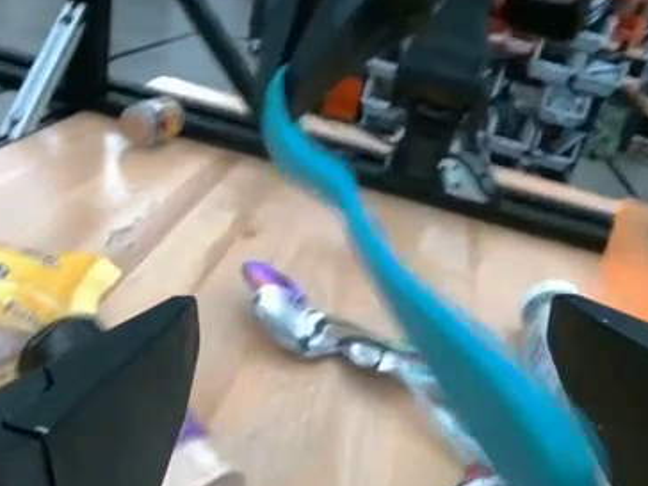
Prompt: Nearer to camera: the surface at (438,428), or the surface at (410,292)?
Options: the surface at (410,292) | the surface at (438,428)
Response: the surface at (410,292)

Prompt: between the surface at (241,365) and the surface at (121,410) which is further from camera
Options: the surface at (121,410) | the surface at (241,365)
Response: the surface at (241,365)

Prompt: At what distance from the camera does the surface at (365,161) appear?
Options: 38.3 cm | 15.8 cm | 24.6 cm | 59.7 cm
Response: 59.7 cm

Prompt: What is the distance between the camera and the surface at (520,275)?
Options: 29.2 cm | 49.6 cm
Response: 49.6 cm

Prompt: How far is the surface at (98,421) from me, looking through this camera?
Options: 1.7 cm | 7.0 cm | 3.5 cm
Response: 7.0 cm

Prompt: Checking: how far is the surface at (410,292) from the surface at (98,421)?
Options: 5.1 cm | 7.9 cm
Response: 5.1 cm

